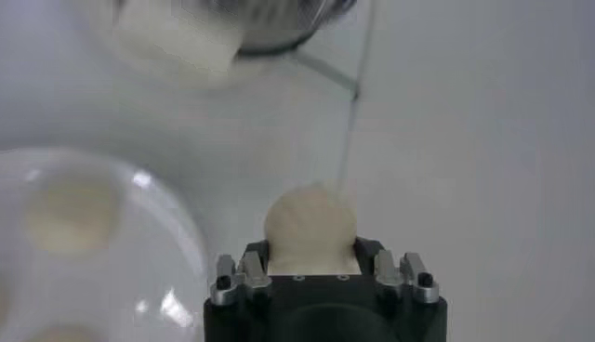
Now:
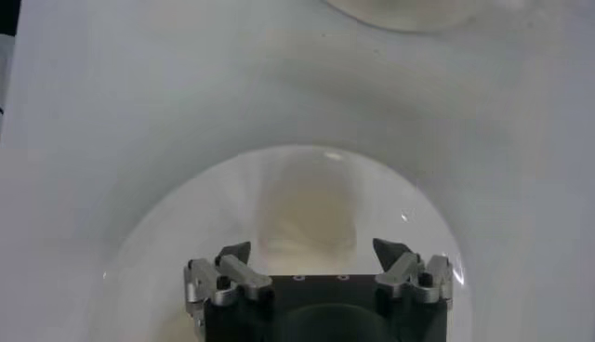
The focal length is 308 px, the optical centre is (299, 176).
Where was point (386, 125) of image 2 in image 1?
[176, 124]
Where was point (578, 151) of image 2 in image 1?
[326, 161]
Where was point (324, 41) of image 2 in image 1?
[128, 54]
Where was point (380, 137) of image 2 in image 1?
[170, 131]
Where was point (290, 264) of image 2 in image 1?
[76, 219]
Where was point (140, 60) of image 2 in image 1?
out of view
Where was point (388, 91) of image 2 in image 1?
[179, 99]
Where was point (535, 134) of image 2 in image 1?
[296, 146]
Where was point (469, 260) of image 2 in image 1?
[239, 230]
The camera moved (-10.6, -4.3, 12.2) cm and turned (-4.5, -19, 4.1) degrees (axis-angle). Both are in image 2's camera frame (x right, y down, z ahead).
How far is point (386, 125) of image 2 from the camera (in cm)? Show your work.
Match in image 1: (176, 124)
Lens distortion: small
Corrected for the turn = (176, 124) rotated by (4.5, 19, -4.1) degrees = (279, 108)
Shift in x = 279 - 386 = -107 px
Pixels from centre = 279 - 299 = -20 px
Depth = (focal length * move right - pixels from centre * move ahead) / shift = (308 * (-10.6) - (-20) * 12.2) / (-107) = (-3264.8 - (-244)) / (-107) = -3020.8 / (-107) = 28.2 cm
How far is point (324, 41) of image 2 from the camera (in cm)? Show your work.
Match in image 1: (128, 54)
Lens distortion: small
Corrected for the turn = (128, 54) rotated by (4.5, 19, -4.1) degrees = (233, 50)
Shift in x = 233 - 324 = -91 px
Pixels from centre = 233 - 299 = -66 px
Depth = (focal length * move right - pixels from centre * move ahead) / shift = (308 * (-10.6) - (-66) * 12.2) / (-91) = (-3264.8 - (-805.2)) / (-91) = -2459.6 / (-91) = 27.0 cm
